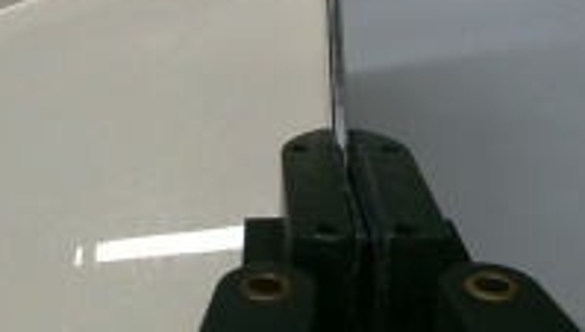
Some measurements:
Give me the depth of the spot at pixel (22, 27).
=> Close to 8.3 in.
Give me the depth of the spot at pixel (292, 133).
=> Close to 6.2 in.
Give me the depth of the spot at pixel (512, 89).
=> Close to 6.7 in.
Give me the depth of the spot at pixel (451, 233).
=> Close to 3.1 in.
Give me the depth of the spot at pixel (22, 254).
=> Close to 7.1 in.
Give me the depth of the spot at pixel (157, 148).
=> Close to 6.8 in.
